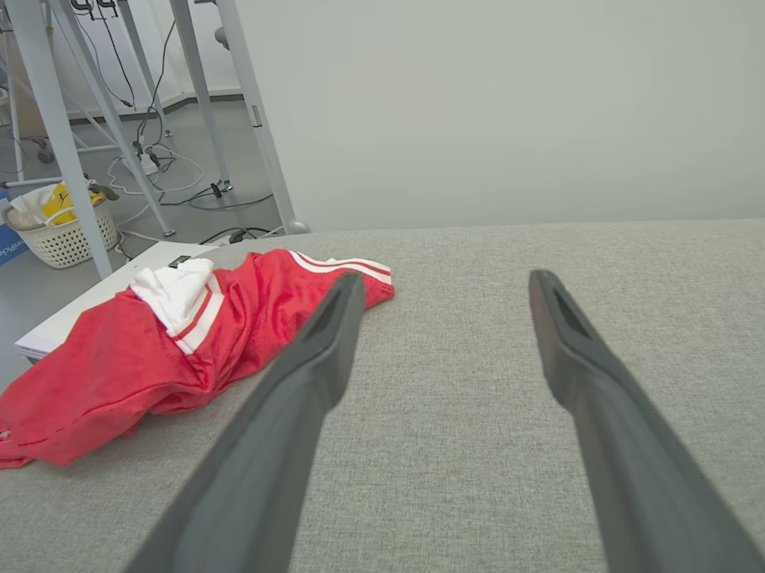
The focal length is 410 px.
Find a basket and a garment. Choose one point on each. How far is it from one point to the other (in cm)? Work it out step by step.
Basket: at (55, 241), depth ≈ 116.0 cm
Garment: at (159, 348), depth ≈ 24.1 cm
Offset across the image ≈ 94.0 cm
Depth offset = 116.0 - 24.1 = 91.9 cm
Distance = √(offset across the image² + depth offset²) = √(94.0² + 91.9²) = 131.5 cm
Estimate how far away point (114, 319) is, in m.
0.243
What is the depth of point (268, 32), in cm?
58.9
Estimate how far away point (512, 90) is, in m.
0.599
